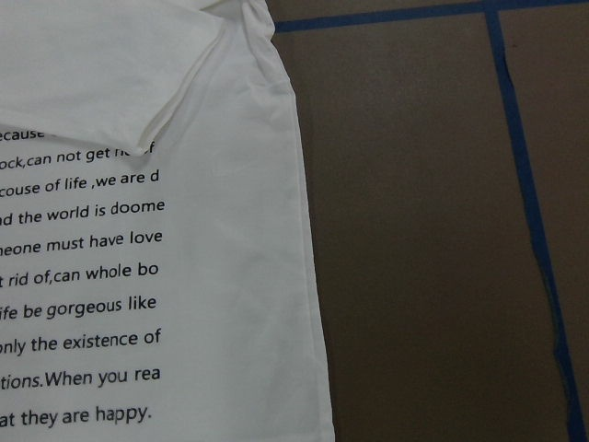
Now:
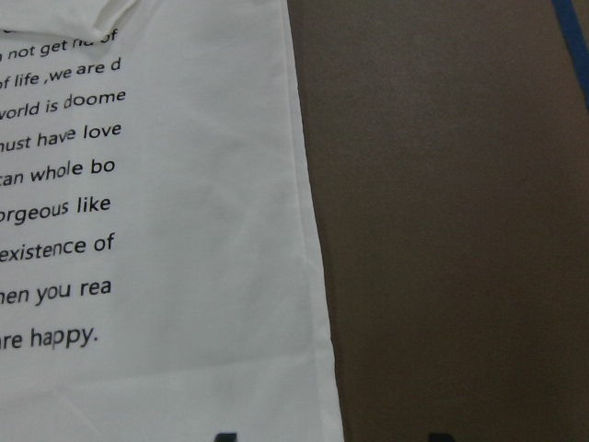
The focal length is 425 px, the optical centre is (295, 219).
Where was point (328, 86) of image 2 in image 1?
[332, 210]
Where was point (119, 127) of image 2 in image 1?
[160, 235]
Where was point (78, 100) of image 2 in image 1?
[124, 208]
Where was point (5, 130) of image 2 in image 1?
[60, 230]
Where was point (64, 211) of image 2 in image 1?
[118, 308]
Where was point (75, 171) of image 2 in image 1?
[124, 273]
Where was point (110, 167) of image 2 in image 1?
[154, 270]
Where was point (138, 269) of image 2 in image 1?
[182, 360]
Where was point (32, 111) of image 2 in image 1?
[83, 214]
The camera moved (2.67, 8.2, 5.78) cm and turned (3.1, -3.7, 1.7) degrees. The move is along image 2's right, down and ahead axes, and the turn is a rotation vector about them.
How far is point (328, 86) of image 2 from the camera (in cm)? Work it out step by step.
Same point in image 1: (332, 210)
Lens distortion: small
With the camera's turn undone = (332, 210) rotated by (-3.1, 3.7, -1.7) degrees = (360, 232)
Disparity in y = 232 - 86 = 146 px
Pixels from centre = 232 - 219 = 13 px
Depth = (focal length · move down - pixels from centre · move ahead) / disparity = (425 · 8.2 - 13 · 5.78) / 146 = (3485 - 75.14) / 146 = 3409.86 / 146 = 23.4 cm
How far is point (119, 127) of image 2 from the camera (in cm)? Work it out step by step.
Same point in image 1: (160, 235)
Lens distortion: small
With the camera's turn undone = (160, 235) rotated by (-3.1, 3.7, -1.7) degrees = (190, 261)
Disparity in y = 261 - 127 = 134 px
Pixels from centre = 261 - 219 = 42 px
Depth = (focal length · move down - pixels from centre · move ahead) / disparity = (425 · 8.2 - 42 · 5.78) / 134 = (3485 - 242.76) / 134 = 3242.24 / 134 = 24.2 cm
